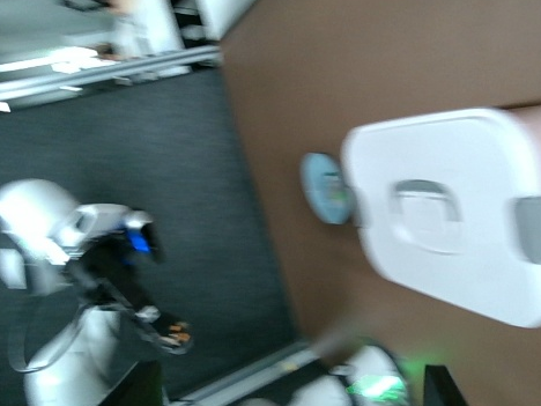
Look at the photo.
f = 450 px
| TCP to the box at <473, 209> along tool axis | 318 millimeters |
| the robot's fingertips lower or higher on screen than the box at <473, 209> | lower |
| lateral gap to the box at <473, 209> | right: 171 millimeters |
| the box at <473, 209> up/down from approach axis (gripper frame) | up: 25 millimeters |
